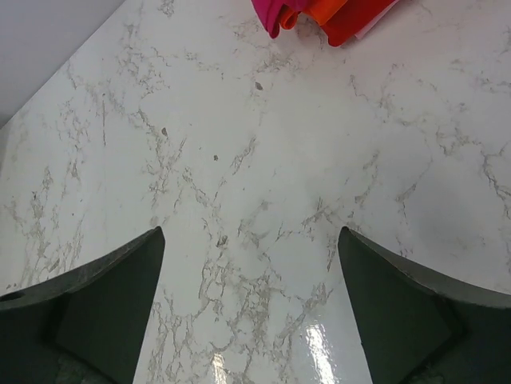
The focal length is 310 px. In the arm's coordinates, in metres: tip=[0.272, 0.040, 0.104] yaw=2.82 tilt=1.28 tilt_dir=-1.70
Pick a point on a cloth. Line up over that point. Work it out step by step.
Cloth: pixel (357, 14)
Going straight down, the gripper lands at: (321, 260)
Error right in the picture ≈ 0.056 m
Error up in the picture ≈ 0.168 m
Picture right, in the arm's axes = (cos(yaw), sin(yaw)) = (cos(2.82), sin(2.82)) = (-0.949, 0.316)
Picture up, in the arm's axes = (-sin(yaw), cos(yaw)) = (-0.316, -0.949)
Move = error right × picture right + error up × picture up = 0.056 × (-0.949, 0.316) + 0.168 × (-0.316, -0.949) = (-0.106, -0.142) m
Goal = tip + move = (0.272, 0.040) + (-0.106, -0.142) = (0.166, -0.102) m
Distance to move = √((-0.106)² + (-0.142)²) = 0.177 m
Lined up before moving (within 0.02 m)? 0.177 ≥ 0.02, so no
